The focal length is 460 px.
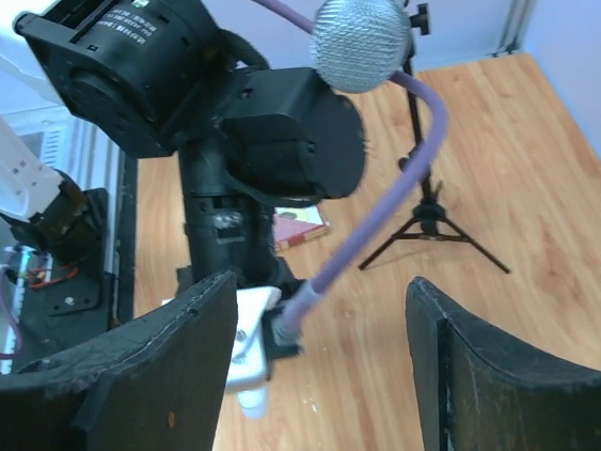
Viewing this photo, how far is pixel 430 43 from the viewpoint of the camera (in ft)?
2.73

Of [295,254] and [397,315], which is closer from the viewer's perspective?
[397,315]

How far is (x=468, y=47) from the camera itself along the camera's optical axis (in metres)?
0.85

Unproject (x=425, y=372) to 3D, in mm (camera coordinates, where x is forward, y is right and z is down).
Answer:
(109, 31, 36)

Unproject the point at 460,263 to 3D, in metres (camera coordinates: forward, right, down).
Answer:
(0.601, 0.216, 0.051)

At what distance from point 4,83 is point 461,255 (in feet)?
2.57

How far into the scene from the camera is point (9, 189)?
509 millimetres

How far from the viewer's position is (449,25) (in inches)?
31.61

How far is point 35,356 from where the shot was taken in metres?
0.60

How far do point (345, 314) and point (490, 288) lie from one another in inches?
7.60

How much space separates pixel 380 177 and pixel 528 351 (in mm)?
623

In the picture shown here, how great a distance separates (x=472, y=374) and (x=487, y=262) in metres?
0.57

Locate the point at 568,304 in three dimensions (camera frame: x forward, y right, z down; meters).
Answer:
(0.554, 0.342, 0.100)

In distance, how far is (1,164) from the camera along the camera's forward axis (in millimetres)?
484

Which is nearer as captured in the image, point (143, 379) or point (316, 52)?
point (143, 379)

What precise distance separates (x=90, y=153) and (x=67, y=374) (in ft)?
2.58

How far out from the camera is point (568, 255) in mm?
588

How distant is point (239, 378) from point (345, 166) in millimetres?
121

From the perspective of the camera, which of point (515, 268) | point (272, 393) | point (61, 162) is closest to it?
point (272, 393)

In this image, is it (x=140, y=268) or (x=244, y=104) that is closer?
(x=244, y=104)

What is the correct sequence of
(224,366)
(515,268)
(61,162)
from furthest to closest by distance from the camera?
(61,162) → (515,268) → (224,366)

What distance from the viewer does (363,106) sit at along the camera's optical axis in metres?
0.78

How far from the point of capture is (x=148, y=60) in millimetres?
227
